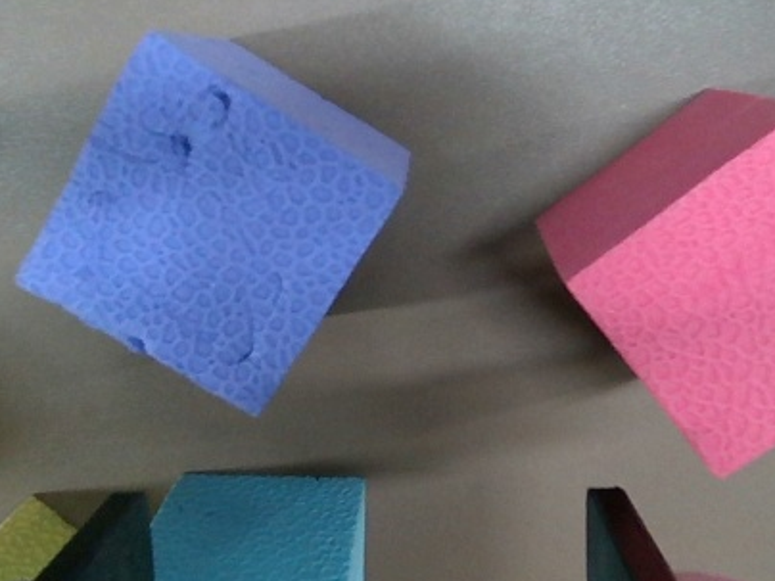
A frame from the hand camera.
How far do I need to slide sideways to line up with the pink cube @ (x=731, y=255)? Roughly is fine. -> Should be 7 centimetres to the right.
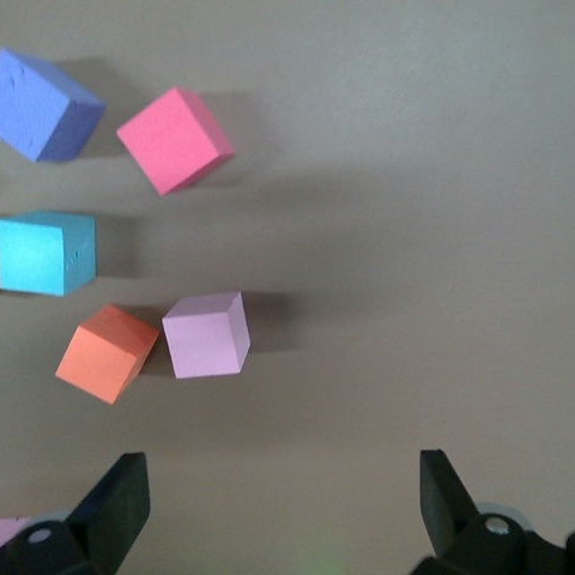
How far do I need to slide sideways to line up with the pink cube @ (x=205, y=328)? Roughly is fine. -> Should be 8 centimetres to the left.
